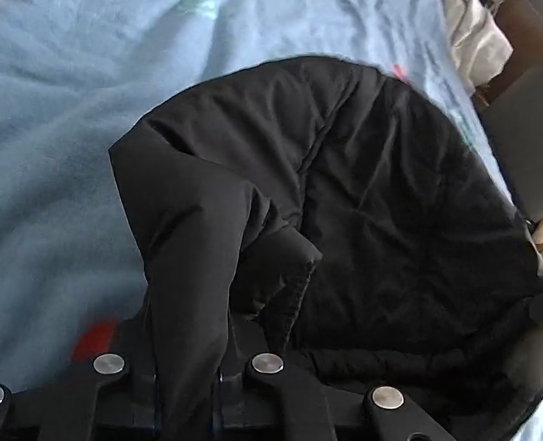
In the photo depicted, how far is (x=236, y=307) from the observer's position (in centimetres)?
11.1

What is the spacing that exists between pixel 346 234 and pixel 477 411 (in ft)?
0.444

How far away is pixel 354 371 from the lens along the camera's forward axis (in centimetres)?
20.5

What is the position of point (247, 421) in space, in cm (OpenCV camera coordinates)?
(-0.3, 3.9, 6.8)

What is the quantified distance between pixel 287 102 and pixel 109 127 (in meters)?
0.123

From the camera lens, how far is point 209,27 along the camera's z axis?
32.5 cm

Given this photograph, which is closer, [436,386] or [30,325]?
[30,325]

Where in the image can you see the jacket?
[386,199]

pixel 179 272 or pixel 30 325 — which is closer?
pixel 179 272

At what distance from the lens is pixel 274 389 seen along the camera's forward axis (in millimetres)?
73

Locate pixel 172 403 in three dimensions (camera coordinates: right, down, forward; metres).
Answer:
(-0.019, 0.039, 0.073)

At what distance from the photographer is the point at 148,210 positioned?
0.105m

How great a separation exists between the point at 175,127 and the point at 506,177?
1254mm

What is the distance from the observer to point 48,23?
0.221m

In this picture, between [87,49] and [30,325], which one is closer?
[30,325]

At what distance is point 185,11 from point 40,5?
138mm

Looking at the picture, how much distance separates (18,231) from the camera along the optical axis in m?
0.158

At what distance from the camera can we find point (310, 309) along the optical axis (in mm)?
205
